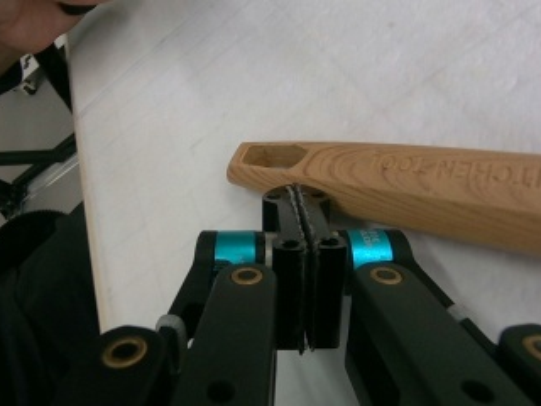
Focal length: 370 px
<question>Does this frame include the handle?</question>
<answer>yes</answer>
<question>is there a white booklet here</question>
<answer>no</answer>
